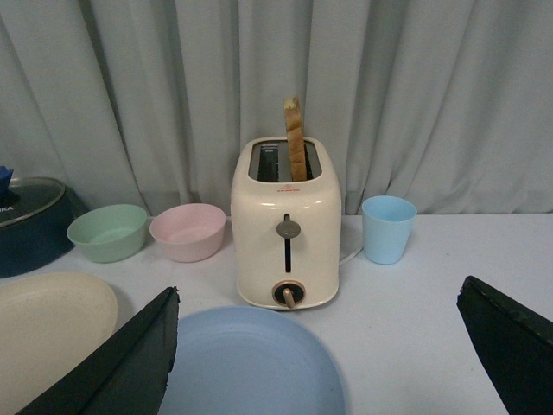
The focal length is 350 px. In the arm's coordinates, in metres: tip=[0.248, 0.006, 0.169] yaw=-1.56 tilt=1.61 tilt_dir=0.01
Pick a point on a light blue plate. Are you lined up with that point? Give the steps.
Light blue plate: at (251, 364)
Spot straight below the gripper: below the image
Offset right in the image ≈ -0.043 m
Offset up in the image ≈ 0.173 m
Image right, in the arm's axes = (cos(yaw), sin(yaw)) = (cos(-1.56), sin(-1.56)) = (0.011, -1.000)
Image up, in the arm's axes = (-sin(yaw), cos(yaw)) = (1.000, 0.011)
Move = offset right × image right + offset up × image up = -0.043 × (0.011, -1.000) + 0.173 × (1.000, 0.011) = (0.173, 0.045) m
New position = tip + move = (0.248, 0.006) + (0.173, 0.045) = (0.421, 0.051) m
Distance to move = √(0.173² + 0.045²) = 0.179 m
Lined up (within 0.02 m)? 0.179 ≥ 0.02, so no
